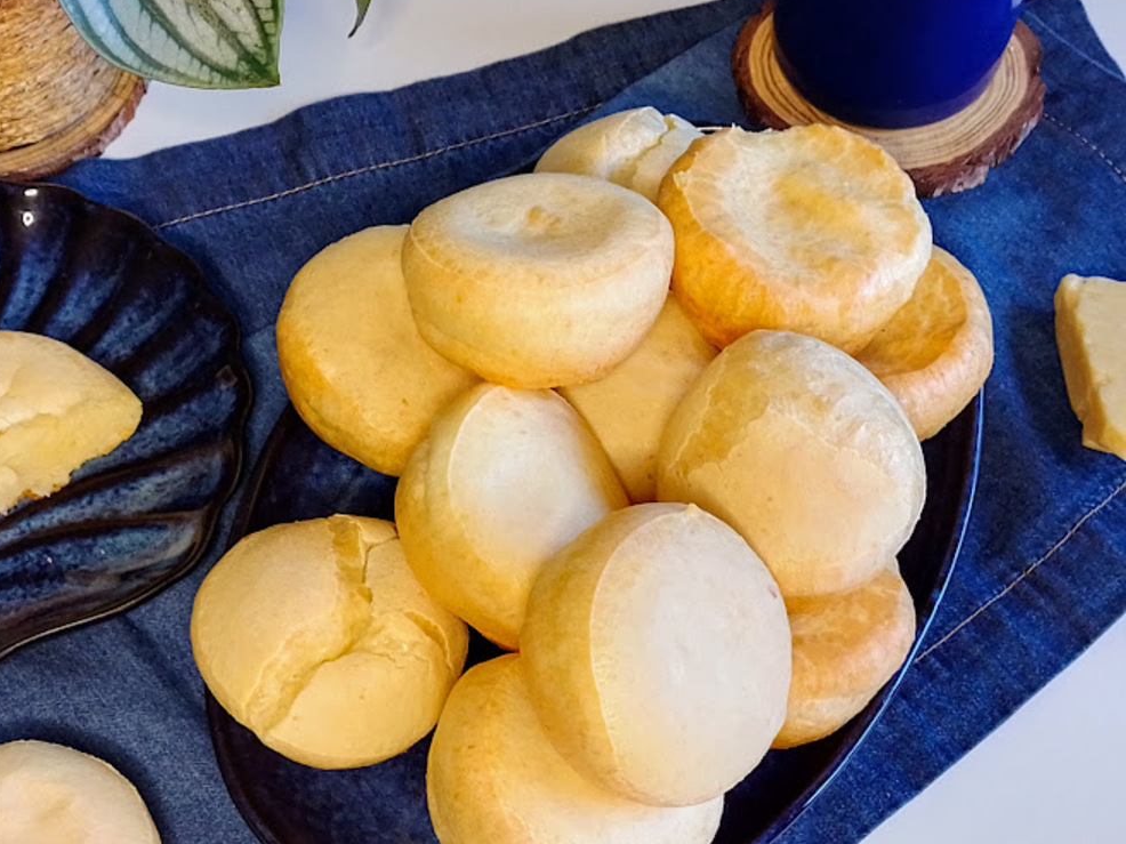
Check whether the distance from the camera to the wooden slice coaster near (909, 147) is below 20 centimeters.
No.
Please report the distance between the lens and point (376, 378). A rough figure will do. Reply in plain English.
I'd say 47 centimeters.
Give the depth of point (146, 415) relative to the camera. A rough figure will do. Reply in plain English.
Around 53 centimeters.
